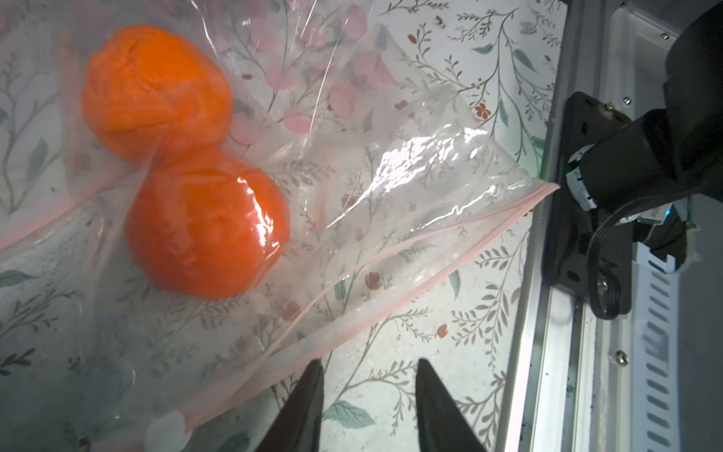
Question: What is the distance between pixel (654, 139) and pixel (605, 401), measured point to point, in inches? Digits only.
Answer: 6.9

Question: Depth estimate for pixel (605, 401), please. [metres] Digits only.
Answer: 0.187

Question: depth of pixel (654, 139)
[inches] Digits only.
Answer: 7.1

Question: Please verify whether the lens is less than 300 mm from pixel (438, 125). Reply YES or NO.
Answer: YES.

